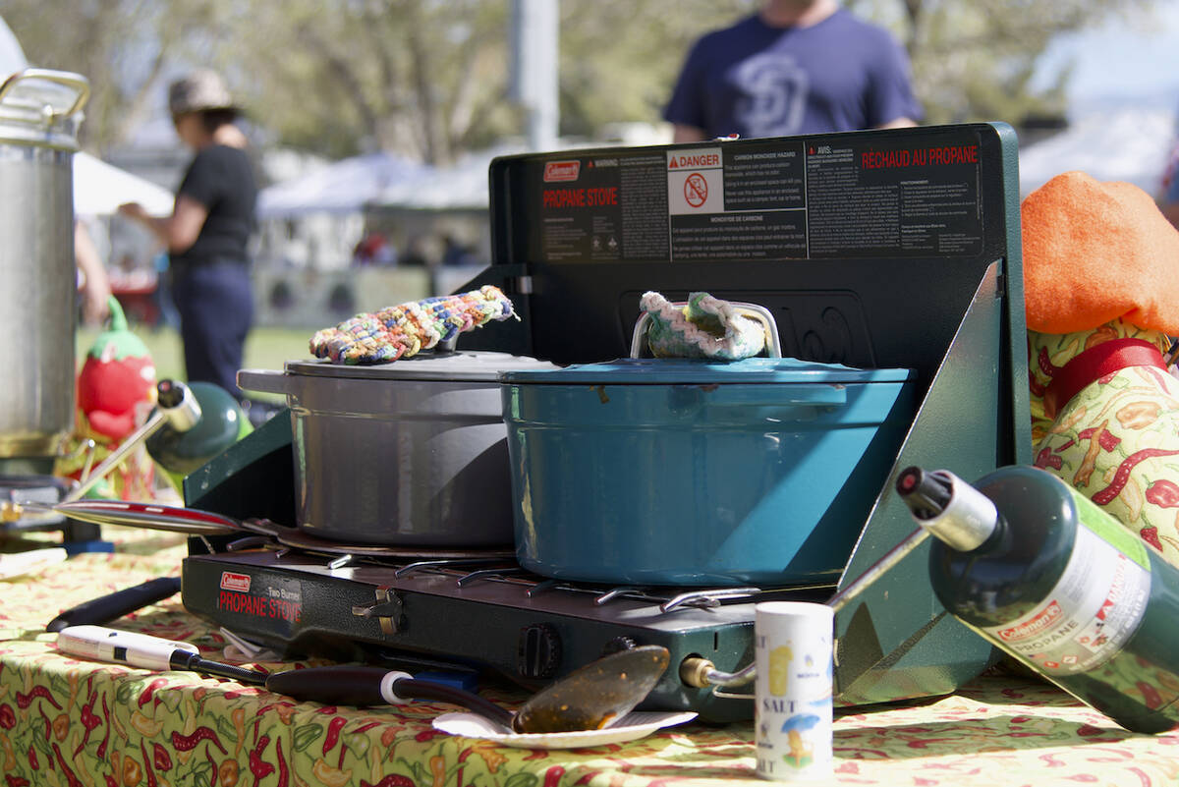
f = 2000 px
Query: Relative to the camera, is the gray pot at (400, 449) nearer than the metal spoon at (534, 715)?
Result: no
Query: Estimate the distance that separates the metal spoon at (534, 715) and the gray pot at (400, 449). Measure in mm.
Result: 277 millimeters
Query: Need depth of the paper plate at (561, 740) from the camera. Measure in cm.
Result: 112.1 centimeters
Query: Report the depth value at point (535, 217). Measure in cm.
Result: 157.4 centimeters
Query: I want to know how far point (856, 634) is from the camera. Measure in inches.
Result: 45.7 inches
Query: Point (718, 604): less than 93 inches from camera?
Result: yes
